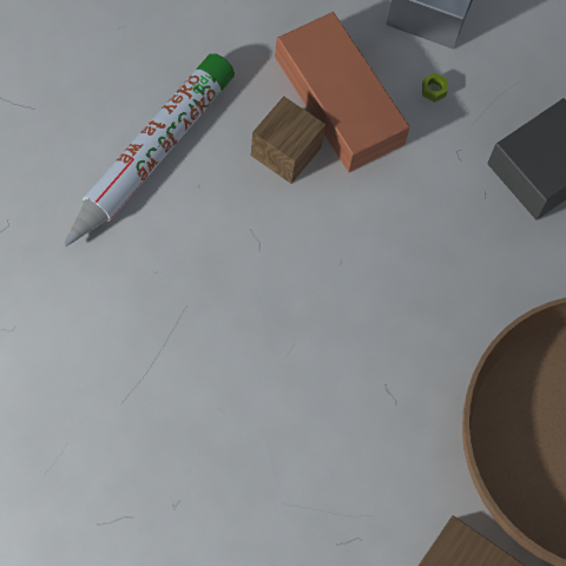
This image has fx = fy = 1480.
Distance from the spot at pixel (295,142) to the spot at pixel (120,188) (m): 0.092
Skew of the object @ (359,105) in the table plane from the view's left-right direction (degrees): 60
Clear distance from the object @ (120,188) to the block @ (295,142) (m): 0.033
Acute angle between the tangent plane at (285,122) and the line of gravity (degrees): 90
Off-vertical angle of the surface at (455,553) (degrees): 90
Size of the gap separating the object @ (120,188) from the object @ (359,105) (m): 0.027
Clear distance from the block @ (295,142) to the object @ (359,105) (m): 0.005
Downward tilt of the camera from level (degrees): 68
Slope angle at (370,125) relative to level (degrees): 0
